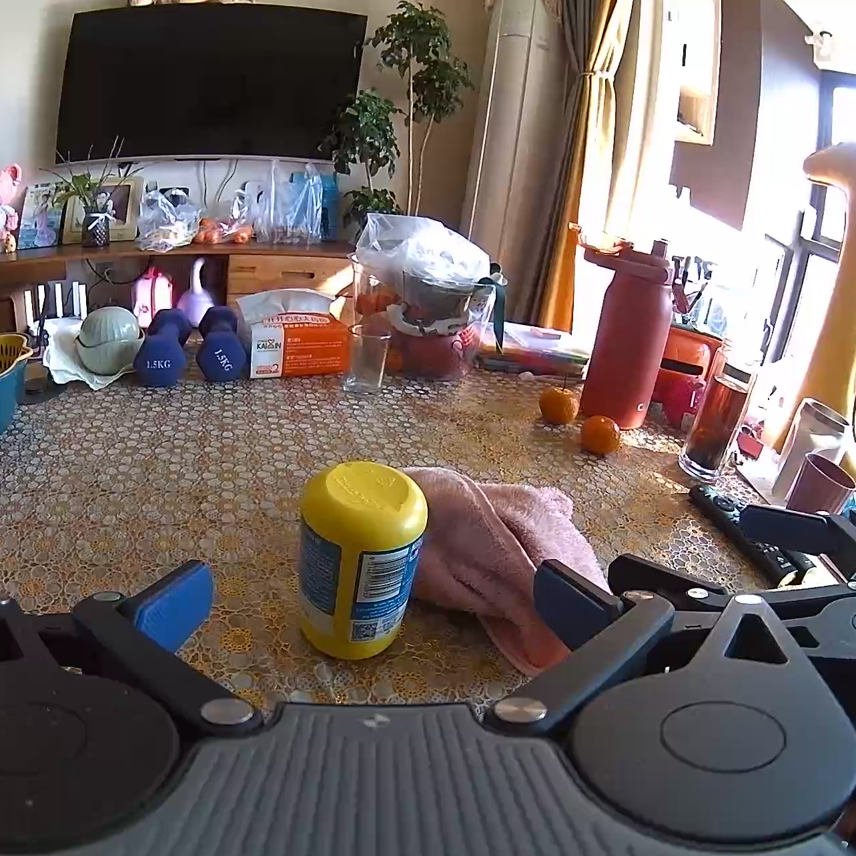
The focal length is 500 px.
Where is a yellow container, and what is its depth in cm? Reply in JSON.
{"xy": [361, 558], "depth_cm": 22.7}
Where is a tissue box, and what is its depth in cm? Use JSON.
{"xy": [297, 337], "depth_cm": 61.3}
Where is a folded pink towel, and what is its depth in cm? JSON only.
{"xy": [497, 544], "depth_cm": 27.2}
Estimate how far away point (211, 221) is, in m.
1.657
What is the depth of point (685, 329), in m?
0.665
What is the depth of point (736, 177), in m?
1.702
